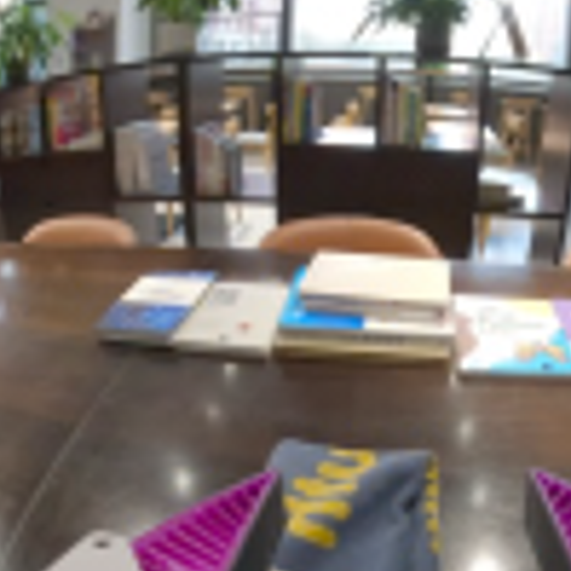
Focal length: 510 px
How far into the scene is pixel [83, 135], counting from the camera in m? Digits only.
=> 2.18
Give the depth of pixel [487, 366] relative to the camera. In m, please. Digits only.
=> 0.67
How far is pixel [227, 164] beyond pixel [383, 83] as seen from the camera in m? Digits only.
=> 0.30
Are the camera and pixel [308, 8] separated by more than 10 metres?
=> no
